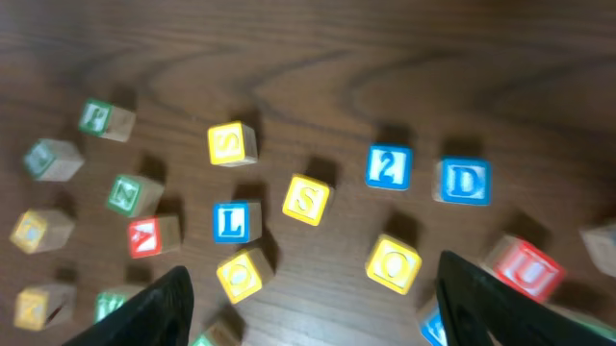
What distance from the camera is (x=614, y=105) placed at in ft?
0.732

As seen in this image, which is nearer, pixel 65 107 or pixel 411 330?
pixel 411 330

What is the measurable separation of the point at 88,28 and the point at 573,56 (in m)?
0.456

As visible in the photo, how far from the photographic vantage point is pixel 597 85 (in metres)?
0.227

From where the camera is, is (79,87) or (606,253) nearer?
(606,253)

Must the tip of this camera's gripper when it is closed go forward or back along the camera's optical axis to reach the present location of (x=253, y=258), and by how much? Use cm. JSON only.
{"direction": "forward", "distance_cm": 15.8}

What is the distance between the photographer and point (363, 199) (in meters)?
0.257

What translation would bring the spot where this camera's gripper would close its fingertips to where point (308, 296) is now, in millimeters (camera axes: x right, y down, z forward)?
(3, 70, 166)

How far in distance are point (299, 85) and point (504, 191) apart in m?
0.186

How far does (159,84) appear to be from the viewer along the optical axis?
0.311m

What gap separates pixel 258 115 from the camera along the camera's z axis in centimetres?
28.4

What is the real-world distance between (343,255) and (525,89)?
19.1 cm

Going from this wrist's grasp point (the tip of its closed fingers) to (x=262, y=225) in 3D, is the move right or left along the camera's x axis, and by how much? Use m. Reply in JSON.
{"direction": "left", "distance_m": 0.037}

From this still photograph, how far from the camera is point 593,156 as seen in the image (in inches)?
8.80

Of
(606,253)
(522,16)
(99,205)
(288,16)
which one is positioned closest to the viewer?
(606,253)

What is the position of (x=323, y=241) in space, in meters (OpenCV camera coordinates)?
(0.016, 0.059, 0.261)

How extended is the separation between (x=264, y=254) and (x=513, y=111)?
0.758ft

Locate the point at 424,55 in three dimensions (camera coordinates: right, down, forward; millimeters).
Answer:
(99, -96, 256)

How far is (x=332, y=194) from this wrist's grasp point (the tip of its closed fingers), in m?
0.165

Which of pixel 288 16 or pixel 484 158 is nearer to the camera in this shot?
pixel 484 158

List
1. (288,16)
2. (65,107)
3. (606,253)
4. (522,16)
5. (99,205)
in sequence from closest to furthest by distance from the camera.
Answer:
(606,253), (522,16), (288,16), (99,205), (65,107)

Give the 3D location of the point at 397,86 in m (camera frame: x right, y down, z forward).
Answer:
(0.077, -0.071, 0.258)

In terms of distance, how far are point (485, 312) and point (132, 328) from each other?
0.077 meters

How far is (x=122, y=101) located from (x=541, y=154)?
37.9 cm

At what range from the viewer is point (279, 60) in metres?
0.284

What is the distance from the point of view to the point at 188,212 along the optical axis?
291 mm

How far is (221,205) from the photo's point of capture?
25.2cm
